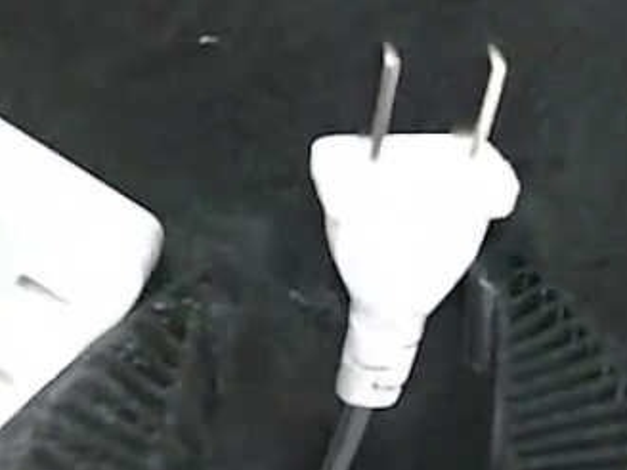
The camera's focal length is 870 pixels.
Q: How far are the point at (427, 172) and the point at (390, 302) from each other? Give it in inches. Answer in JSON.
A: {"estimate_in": 0.7}
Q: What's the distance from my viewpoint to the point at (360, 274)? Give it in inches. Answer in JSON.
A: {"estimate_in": 4.3}
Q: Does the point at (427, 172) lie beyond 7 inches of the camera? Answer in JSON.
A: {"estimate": false}
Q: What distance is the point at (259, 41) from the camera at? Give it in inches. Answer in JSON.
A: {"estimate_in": 4.3}
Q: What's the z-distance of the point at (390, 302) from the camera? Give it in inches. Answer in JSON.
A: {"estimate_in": 4.4}
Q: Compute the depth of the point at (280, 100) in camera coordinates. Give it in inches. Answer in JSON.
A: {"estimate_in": 4.4}
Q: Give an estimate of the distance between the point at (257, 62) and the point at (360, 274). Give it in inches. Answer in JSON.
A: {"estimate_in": 1.2}
